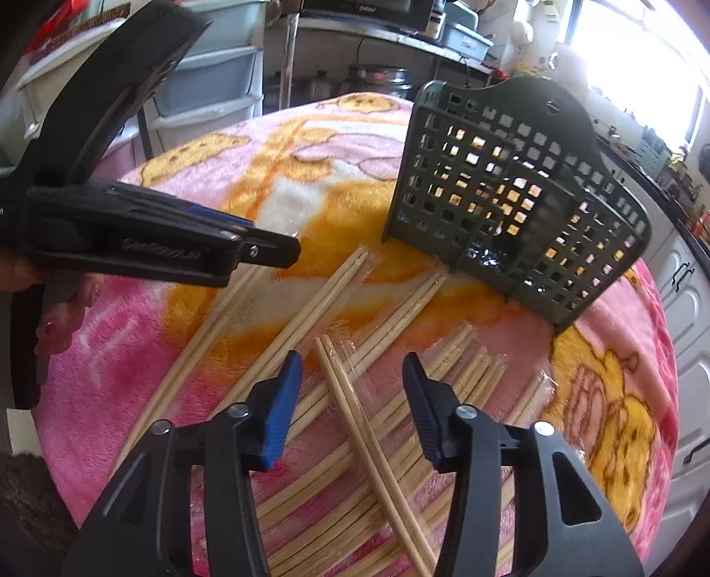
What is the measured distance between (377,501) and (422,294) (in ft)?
0.424

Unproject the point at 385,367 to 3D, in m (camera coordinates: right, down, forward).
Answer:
(0.019, 0.041, 0.146)

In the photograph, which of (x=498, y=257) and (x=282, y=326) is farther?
(x=498, y=257)

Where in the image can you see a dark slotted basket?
[510,200]

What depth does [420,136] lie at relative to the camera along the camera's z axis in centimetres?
13.8

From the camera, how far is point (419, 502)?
0.334 ft

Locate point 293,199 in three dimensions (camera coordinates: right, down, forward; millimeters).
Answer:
(-52, -82, 229)

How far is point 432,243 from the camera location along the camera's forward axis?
0.618 ft

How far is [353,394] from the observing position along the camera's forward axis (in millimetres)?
131

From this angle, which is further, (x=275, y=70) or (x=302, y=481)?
(x=275, y=70)

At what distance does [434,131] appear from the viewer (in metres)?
0.131

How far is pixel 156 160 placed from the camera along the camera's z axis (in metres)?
0.265

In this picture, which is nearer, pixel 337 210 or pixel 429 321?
pixel 429 321

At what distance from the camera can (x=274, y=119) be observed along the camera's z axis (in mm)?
371

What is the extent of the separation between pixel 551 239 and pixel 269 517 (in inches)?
8.62

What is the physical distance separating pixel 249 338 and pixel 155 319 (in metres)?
0.069

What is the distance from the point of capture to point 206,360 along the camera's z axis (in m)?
0.132

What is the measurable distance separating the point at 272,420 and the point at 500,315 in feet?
0.564
